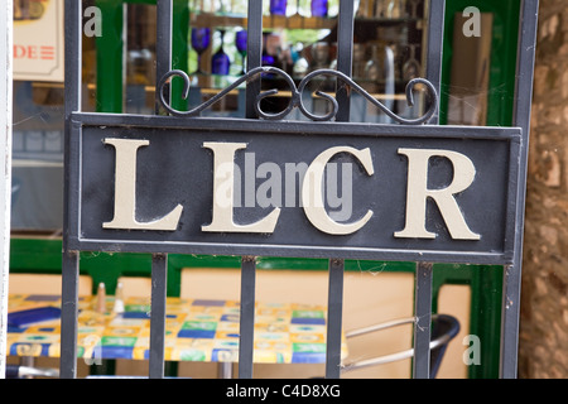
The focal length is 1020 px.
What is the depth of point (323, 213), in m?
1.32
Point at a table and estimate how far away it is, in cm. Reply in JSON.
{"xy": [181, 330], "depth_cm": 275.3}
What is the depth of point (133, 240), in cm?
132.4
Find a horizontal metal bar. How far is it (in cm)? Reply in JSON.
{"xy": [299, 128], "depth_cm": 130.0}
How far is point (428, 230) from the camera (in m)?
1.32
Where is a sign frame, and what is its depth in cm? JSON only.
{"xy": [292, 131], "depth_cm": 130.4}
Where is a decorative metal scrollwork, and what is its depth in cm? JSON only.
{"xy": [299, 92], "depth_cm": 130.1}
